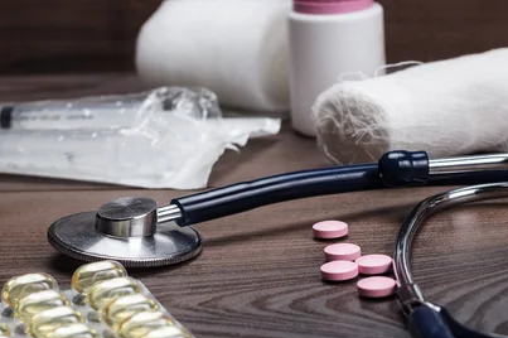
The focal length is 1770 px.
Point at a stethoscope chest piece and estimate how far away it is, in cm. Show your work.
Position in the image: (125, 235)
Endpoints: (48, 231), (201, 240)
Apparent size = √((201 - 48)² + (240 - 231)²) = 153 px
Real size ≈ 4.5 cm
Depth = focal length × real size / apparent size = 1770 × 4.5 / 153 = 52.1 cm
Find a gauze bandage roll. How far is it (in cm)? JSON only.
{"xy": [507, 96], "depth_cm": 61.6}
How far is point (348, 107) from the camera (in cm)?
60.0
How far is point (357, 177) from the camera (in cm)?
55.5
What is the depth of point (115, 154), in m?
0.622
